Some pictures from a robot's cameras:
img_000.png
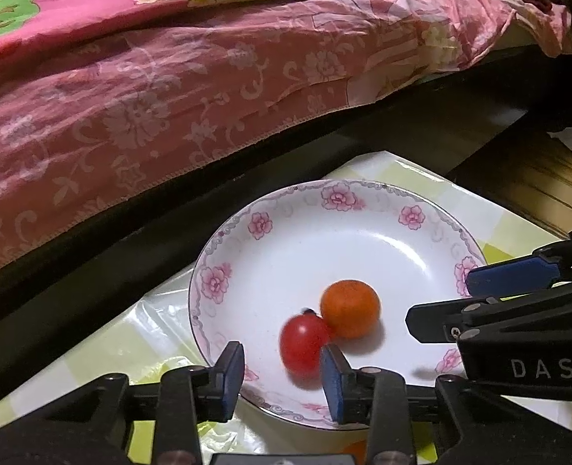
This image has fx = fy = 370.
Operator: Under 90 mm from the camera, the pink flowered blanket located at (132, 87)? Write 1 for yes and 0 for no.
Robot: 0
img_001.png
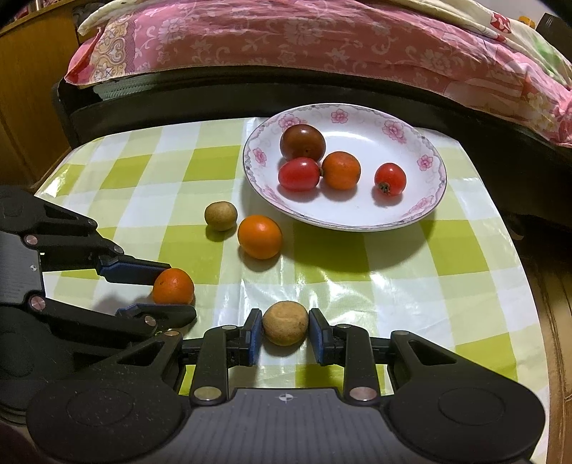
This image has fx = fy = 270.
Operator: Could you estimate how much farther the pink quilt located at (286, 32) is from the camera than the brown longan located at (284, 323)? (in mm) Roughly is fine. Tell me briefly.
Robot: by 87 mm
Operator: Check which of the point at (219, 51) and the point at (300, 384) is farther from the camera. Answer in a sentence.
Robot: The point at (219, 51) is the more distant one.
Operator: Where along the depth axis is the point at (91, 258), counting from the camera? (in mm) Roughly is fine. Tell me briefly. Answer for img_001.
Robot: Depth: 126 mm.
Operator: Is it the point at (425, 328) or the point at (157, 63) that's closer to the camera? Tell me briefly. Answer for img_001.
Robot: Going with the point at (425, 328).
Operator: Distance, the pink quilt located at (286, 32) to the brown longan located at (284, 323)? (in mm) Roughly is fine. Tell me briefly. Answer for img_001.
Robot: About 300 mm.
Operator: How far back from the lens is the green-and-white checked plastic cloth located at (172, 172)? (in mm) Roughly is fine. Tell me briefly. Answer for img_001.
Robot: Close to 256 mm.
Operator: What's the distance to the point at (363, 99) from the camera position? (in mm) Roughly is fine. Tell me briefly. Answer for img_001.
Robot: 272 mm, roughly.
